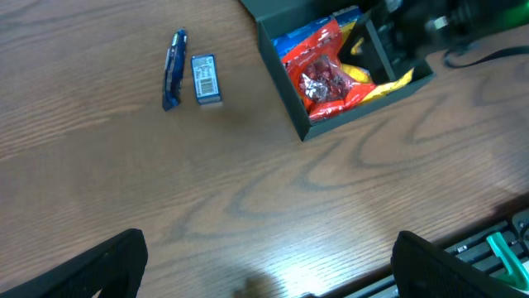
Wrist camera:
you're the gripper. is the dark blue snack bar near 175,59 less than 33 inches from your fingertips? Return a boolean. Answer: True
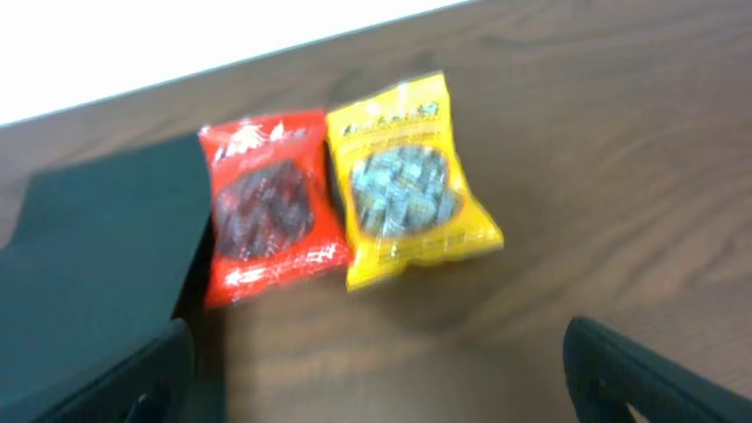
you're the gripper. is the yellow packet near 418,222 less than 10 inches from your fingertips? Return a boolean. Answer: True
